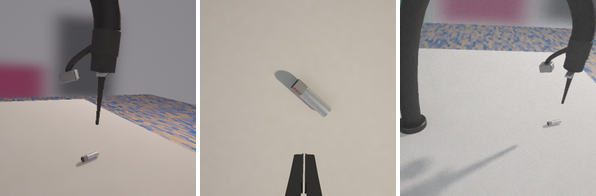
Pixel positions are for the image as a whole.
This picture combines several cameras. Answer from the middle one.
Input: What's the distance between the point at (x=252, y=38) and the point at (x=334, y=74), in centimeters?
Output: 9.5 centimeters
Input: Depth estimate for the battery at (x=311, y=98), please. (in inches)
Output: 7.4 inches
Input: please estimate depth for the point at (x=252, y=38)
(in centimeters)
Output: 18.5 centimeters
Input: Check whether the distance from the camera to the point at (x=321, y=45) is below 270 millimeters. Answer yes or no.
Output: Yes
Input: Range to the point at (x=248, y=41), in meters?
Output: 0.186 meters
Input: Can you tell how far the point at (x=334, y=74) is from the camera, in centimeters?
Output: 19.5 centimeters
